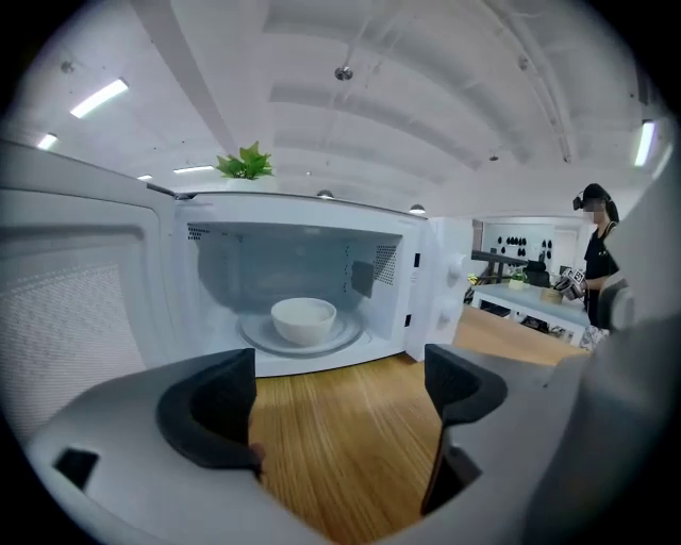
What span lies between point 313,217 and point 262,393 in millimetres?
243

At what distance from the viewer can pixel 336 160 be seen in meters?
3.83

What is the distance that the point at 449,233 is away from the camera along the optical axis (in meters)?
0.22

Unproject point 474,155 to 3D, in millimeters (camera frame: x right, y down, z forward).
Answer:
(3392, -2997, 2849)

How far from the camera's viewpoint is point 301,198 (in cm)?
17.0

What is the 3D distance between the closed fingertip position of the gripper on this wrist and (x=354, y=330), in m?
0.18

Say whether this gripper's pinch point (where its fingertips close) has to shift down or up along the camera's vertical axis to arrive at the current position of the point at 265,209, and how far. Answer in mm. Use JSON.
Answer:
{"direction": "up", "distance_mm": 124}

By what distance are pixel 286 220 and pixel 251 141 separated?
116.33 inches

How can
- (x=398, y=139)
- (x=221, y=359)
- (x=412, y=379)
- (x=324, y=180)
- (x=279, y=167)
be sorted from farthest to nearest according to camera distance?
(x=324, y=180) > (x=279, y=167) > (x=398, y=139) > (x=412, y=379) > (x=221, y=359)

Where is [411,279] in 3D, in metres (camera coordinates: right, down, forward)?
(0.112, 0.010, 0.245)

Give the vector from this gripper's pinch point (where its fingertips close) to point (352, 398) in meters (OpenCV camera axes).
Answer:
(0.008, 0.119, 0.078)

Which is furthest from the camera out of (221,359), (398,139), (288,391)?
(398,139)

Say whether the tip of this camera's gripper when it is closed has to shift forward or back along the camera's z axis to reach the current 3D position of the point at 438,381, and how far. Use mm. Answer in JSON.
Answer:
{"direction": "back", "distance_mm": 36}

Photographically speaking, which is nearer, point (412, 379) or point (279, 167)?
point (412, 379)

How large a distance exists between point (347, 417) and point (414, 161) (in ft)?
16.89

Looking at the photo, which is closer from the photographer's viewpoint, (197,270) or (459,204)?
(197,270)

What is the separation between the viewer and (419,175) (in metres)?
4.18

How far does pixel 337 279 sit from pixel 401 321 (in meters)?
0.26

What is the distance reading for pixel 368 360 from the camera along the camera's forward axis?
9.73 inches

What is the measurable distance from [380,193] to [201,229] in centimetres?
585.2

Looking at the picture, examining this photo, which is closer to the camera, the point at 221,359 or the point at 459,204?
the point at 221,359

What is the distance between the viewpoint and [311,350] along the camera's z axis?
0.22 meters

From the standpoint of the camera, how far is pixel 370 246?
0.32 metres

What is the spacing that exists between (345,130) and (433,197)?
3.60m

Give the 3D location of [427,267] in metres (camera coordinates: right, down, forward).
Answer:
(0.135, -0.008, 0.235)

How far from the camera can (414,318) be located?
0.840 feet

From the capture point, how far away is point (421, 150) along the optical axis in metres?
3.19
